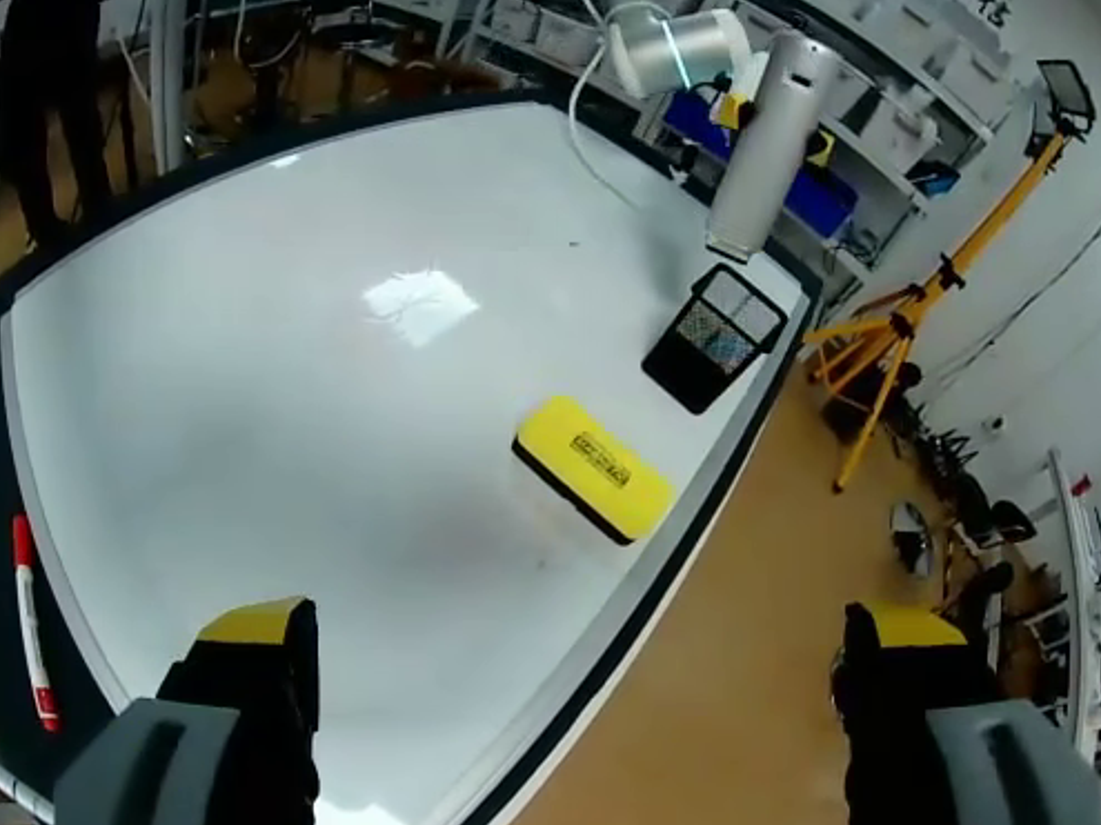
[request] Point to the eraser. It may not be in the frame, in which case answer "none".
[reply] (597, 468)
[request] Grasp planning: width of the holder at (715, 336)? Answer in m. A rough figure will do. It may not be in the frame, in which case answer "none".
[reply] 0.07 m.
